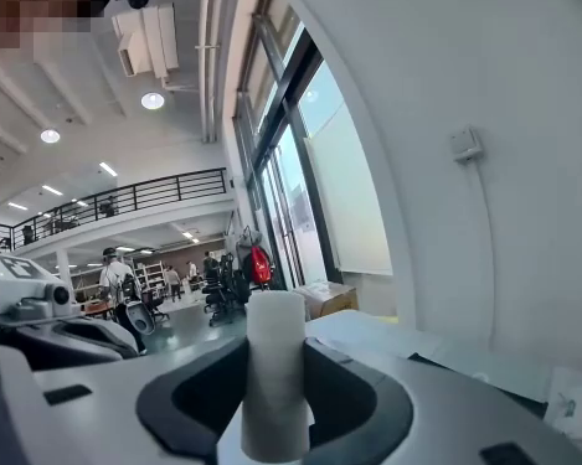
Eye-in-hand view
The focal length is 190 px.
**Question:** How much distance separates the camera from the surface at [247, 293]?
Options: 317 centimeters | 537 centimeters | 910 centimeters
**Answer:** 317 centimeters

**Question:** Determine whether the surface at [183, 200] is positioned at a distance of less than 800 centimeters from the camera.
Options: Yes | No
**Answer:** Yes

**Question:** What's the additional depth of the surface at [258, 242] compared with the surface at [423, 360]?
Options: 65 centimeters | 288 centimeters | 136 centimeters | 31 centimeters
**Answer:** 288 centimeters

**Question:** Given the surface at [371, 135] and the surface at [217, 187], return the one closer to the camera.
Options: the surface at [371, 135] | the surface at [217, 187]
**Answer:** the surface at [371, 135]

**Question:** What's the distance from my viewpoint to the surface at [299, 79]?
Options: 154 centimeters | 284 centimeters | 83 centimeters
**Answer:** 154 centimeters

